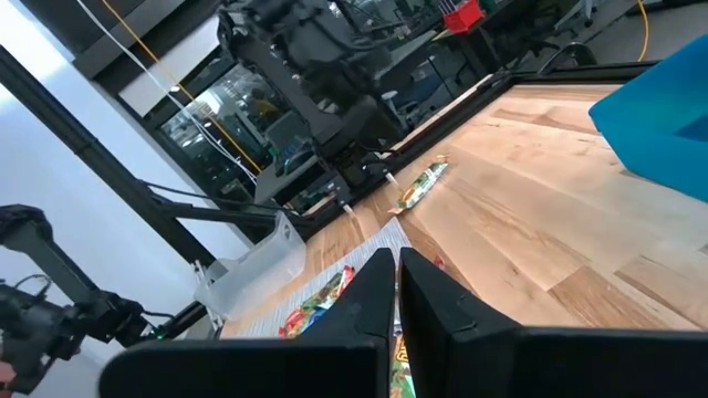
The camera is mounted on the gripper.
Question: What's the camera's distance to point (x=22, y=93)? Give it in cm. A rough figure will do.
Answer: approximately 54 centimetres

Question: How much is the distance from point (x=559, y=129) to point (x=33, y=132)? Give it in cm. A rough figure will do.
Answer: approximately 250 centimetres

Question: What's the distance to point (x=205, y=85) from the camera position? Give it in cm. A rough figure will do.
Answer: approximately 230 centimetres

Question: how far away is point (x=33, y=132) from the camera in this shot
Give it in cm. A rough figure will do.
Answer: approximately 193 centimetres

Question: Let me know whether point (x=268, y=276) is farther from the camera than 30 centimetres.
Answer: yep

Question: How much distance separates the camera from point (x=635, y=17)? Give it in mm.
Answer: approximately 2483 millimetres

